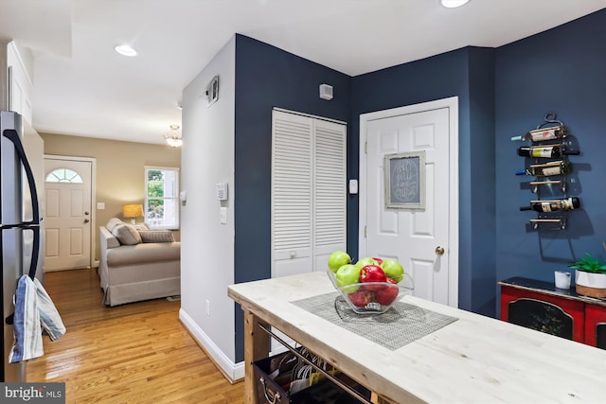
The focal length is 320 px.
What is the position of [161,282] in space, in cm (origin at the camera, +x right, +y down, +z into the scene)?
(-178, 101, 405)

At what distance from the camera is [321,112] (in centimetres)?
277

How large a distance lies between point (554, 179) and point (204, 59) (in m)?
2.76

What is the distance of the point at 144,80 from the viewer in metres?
3.18

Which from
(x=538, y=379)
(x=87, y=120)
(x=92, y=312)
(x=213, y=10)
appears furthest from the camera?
(x=87, y=120)

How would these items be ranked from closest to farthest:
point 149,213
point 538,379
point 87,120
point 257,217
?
point 538,379 → point 257,217 → point 87,120 → point 149,213

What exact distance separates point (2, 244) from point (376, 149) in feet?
8.31

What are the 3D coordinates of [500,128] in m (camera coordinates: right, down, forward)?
(1.51, -0.57, 2.46)

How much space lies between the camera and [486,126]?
8.02 feet

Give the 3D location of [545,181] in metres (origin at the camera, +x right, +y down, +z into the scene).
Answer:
(1.68, -0.14, 2.23)

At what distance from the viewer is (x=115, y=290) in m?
3.75

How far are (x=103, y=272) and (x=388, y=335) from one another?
4.36 m

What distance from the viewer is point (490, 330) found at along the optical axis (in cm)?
98

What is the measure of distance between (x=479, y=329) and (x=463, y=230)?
5.09 feet

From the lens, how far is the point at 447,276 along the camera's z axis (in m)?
2.44

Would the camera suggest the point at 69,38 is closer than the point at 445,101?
Yes

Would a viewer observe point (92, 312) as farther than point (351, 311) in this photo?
Yes

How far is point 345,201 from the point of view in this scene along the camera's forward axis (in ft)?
9.73

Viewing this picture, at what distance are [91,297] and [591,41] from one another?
548cm

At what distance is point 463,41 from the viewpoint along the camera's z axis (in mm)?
2338

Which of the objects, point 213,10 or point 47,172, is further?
point 47,172

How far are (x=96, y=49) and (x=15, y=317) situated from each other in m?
2.06

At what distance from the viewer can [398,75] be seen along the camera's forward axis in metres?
2.77
